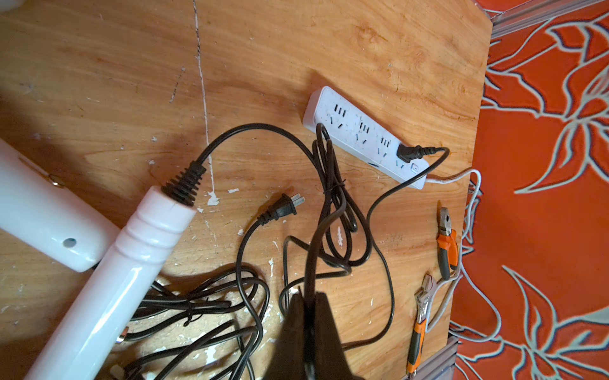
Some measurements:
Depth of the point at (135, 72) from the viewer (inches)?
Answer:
6.6 in
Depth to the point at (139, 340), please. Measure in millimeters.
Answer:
189 mm
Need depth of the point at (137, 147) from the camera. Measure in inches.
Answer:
6.8 in
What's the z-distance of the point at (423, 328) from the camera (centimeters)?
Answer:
42.5 cm
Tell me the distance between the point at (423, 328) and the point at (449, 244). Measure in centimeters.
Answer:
16.6 cm
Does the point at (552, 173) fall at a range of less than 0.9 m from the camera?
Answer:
yes
